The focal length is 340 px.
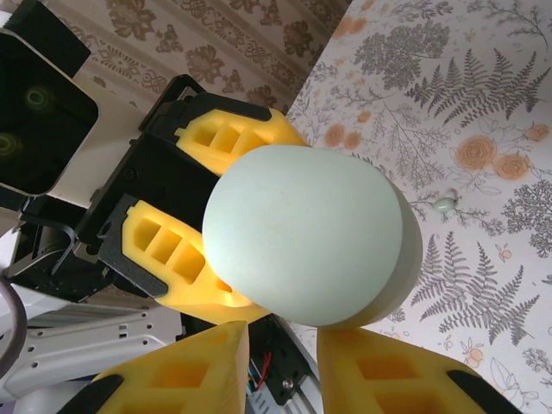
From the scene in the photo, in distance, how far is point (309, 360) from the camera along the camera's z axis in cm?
44.8

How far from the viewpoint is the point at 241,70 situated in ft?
2.10

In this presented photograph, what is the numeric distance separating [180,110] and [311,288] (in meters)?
0.10

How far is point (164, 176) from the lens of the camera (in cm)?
15.2

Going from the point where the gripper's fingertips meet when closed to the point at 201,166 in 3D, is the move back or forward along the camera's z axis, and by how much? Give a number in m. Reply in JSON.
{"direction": "forward", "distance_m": 0.069}

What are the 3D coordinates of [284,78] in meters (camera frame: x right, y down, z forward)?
(0.012, -0.263, 0.692)

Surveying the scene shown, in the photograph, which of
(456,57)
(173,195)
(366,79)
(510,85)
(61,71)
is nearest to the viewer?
(61,71)

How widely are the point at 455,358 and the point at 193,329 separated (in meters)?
0.29

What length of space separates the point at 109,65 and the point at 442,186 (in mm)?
523

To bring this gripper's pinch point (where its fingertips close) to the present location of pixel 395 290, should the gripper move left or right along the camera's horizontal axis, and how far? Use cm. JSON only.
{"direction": "right", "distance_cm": 2.3}

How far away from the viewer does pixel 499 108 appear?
0.37 metres

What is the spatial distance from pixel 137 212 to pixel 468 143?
0.38m

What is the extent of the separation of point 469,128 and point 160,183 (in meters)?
0.37

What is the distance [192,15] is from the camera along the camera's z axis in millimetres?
558

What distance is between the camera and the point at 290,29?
0.65m

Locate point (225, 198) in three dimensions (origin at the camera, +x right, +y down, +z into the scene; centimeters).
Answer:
(-1.4, -0.2, 8.7)

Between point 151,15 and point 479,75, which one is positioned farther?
point 151,15

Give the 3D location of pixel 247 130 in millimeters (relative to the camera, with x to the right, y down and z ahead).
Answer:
(-11, -27, 120)

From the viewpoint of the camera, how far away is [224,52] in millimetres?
612

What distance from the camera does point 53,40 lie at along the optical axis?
116 millimetres

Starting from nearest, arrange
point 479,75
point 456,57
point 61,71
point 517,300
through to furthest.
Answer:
point 61,71, point 517,300, point 479,75, point 456,57

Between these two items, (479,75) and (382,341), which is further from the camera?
(479,75)

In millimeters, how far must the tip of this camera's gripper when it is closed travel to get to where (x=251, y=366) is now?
460

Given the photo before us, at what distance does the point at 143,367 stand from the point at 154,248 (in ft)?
0.17

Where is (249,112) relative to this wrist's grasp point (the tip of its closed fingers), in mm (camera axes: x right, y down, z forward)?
(-12, -70, 28)

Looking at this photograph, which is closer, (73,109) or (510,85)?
(73,109)

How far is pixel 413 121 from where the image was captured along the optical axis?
441 millimetres
